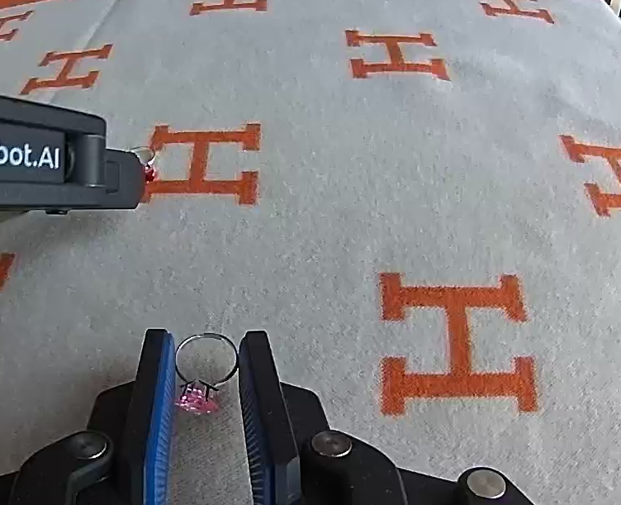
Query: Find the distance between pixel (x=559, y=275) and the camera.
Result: 15.5 centimeters
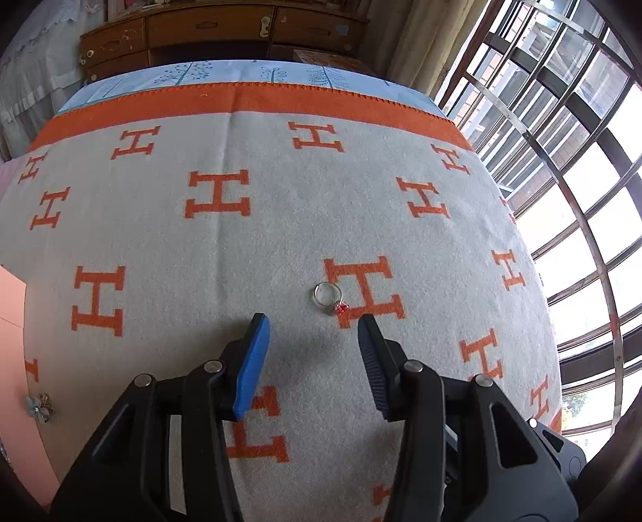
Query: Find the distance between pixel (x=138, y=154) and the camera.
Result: 16.2 centimeters
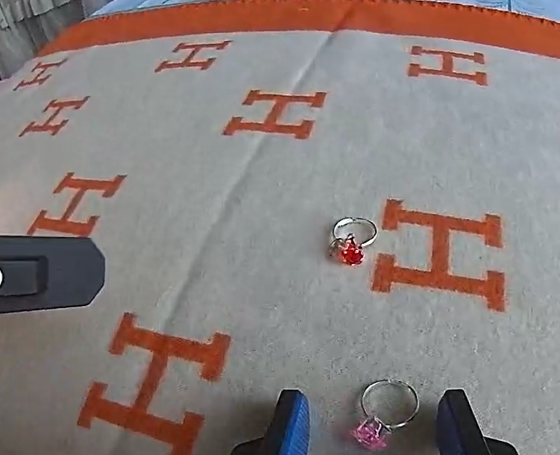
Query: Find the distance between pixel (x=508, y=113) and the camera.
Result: 20.9 centimeters
